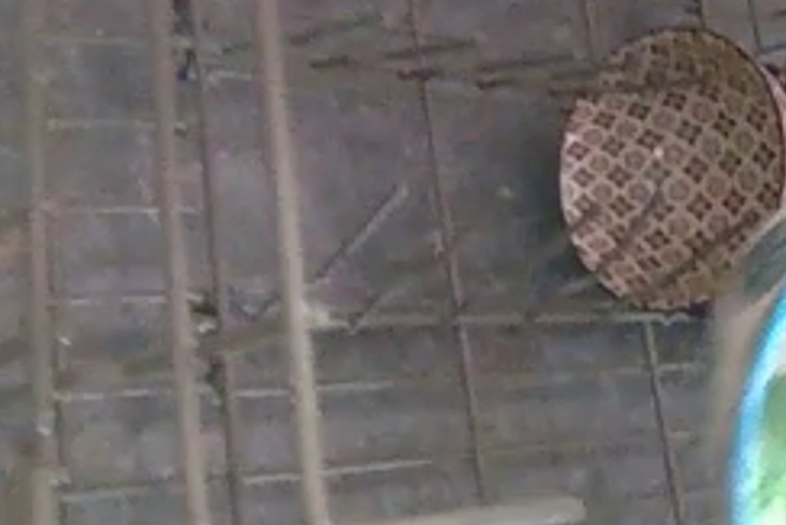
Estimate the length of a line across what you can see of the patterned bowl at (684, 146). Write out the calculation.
Real size: about 11.5 cm
Edges: (587, 267), (755, 63)
Size in pixels = sqrt((755 - 587)^2 + (267 - 63)^2) = 264 px
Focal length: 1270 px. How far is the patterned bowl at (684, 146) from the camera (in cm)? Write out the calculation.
Depth = focal length * real size / size in pixels = 1270 * 11.5 / 264 = 55.3 cm
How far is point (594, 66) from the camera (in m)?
0.65
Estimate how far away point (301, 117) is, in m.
0.53
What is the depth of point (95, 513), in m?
0.42
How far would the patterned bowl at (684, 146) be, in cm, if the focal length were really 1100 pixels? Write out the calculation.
Depth = focal length * real size / size in pixels = 1100 * 11.5 / 264 = 47.9 cm
